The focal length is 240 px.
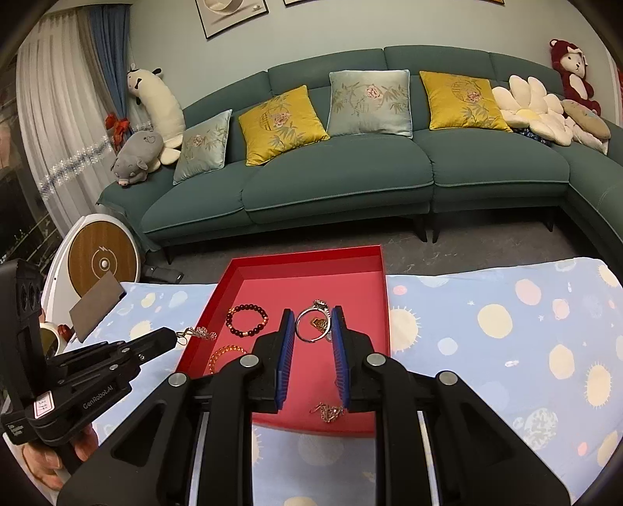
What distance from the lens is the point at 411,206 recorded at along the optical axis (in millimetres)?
800

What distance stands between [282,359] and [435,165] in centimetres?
81.3

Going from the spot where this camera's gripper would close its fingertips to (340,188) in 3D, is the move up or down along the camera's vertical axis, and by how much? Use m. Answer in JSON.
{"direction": "up", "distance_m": 0.249}

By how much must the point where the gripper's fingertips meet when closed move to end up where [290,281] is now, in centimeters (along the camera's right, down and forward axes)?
(-3.4, 1.0, 24.6)

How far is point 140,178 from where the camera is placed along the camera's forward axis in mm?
1069

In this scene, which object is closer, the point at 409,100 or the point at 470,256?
the point at 470,256

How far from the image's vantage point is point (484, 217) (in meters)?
0.934

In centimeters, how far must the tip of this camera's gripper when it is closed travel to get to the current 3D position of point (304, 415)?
15.6

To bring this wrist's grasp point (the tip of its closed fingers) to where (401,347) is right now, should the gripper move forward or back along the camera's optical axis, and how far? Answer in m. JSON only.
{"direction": "forward", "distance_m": 0.115}

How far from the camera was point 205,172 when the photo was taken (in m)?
1.199

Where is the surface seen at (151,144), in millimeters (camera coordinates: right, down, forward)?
(-967, -650, 1103)

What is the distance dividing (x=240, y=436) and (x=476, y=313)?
301 millimetres

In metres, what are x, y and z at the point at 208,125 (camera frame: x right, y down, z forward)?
(-0.605, -0.747, 1.174)

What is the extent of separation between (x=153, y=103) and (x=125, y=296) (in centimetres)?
164.3

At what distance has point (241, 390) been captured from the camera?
0.063m

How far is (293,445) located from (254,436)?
0.046 m

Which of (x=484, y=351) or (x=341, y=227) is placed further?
(x=341, y=227)

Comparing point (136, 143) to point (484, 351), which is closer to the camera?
point (484, 351)

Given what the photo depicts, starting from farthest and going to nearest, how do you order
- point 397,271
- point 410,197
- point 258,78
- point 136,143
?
1. point 258,78
2. point 136,143
3. point 397,271
4. point 410,197

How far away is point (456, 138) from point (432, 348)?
2.838 feet

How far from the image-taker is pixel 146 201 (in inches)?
44.06

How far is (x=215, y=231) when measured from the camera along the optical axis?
3.303 feet

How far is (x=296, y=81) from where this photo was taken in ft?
3.694

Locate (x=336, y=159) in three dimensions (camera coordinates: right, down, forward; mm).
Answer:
(92, -344, 836)

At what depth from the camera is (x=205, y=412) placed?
6.2cm

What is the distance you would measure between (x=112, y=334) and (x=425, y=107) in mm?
1458

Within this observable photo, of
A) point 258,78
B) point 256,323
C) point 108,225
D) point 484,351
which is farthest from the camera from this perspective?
point 258,78
